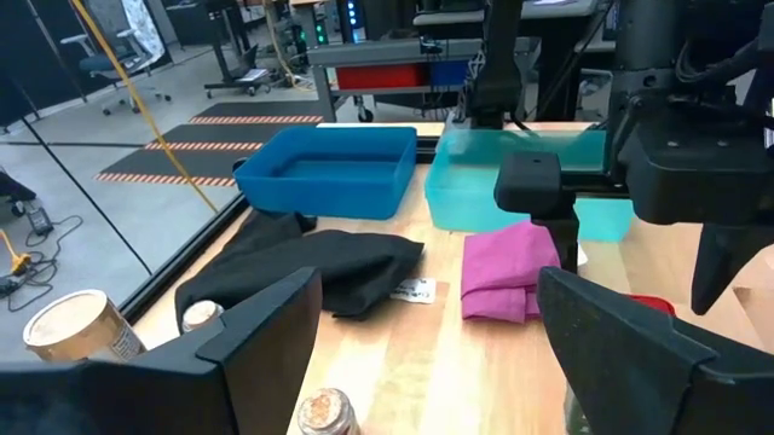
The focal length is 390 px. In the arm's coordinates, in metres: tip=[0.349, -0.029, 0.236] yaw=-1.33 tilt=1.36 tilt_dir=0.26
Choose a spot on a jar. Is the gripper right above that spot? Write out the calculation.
Jar: pixel (327, 412)
Where the gripper would land: below the picture
Error right in the picture ≈ -0.074 m
Error up in the picture ≈ 0.081 m
Picture right, in the arm's axes = (cos(yaw), sin(yaw)) = (cos(-1.33), sin(-1.33)) = (0.238, -0.971)
Picture up, in the arm's axes = (-sin(yaw), cos(yaw)) = (0.971, 0.238)
Move = error right · picture right + error up · picture up = -0.074 · (0.238, -0.971) + 0.081 · (0.971, 0.238) = (0.061, 0.091) m
Goal = tip + move = (0.349, -0.029) + (0.061, 0.091) = (0.410, 0.062) m
Distance to move = √(0.061² + 0.091²) = 0.110 m
Lined up (within 0.02 m)? 0.110 ≥ 0.02, so no
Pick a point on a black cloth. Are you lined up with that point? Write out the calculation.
Black cloth: pixel (364, 261)
Where the gripper would land: below the picture
Error right in the picture ≈ -0.056 m
Error up in the picture ≈ 0.250 m
Picture right, in the arm's axes = (cos(yaw), sin(yaw)) = (cos(-1.33), sin(-1.33)) = (0.238, -0.971)
Picture up, in the arm's axes = (-sin(yaw), cos(yaw)) = (0.971, 0.238)
Move = error right · picture right + error up · picture up = -0.056 · (0.238, -0.971) + 0.250 · (0.971, 0.238) = (0.229, 0.114) m
Goal = tip + move = (0.349, -0.029) + (0.229, 0.114) = (0.578, 0.085) m
Distance to move = √(0.229² + 0.114²) = 0.256 m
Lined up (within 0.02 m)? 0.256 ≥ 0.02, so no
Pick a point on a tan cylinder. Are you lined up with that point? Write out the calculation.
Tan cylinder: pixel (79, 330)
Where the gripper would land: below the picture
Error right in the picture ≈ -0.266 m
Error up in the picture ≈ 0.125 m
Picture right, in the arm's axes = (cos(yaw), sin(yaw)) = (cos(-1.33), sin(-1.33)) = (0.238, -0.971)
Picture up, in the arm's axes = (-sin(yaw), cos(yaw)) = (0.971, 0.238)
Move = error right · picture right + error up · picture up = -0.266 · (0.238, -0.971) + 0.125 · (0.971, 0.238) = (0.058, 0.288) m
Goal = tip + move = (0.349, -0.029) + (0.058, 0.288) = (0.407, 0.259) m
Distance to move = √(0.058² + 0.288²) = 0.294 m
Lined up (within 0.02 m)? 0.294 ≥ 0.02, so no
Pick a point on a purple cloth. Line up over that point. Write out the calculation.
Purple cloth: pixel (506, 254)
Where the gripper would land: below the picture
Error right in the picture ≈ 0.095 m
Error up in the picture ≈ 0.256 m
Picture right, in the arm's axes = (cos(yaw), sin(yaw)) = (cos(-1.33), sin(-1.33)) = (0.238, -0.971)
Picture up, in the arm's axes = (-sin(yaw), cos(yaw)) = (0.971, 0.238)
Move = error right · picture right + error up · picture up = 0.095 · (0.238, -0.971) + 0.256 · (0.971, 0.238) = (0.271, -0.031) m
Goal = tip + move = (0.349, -0.029) + (0.271, -0.031) = (0.620, -0.060) m
Distance to move = √(0.271² + (-0.031)²) = 0.273 m
Lined up before moving (within 0.02 m)? 0.273 ≥ 0.02, so no
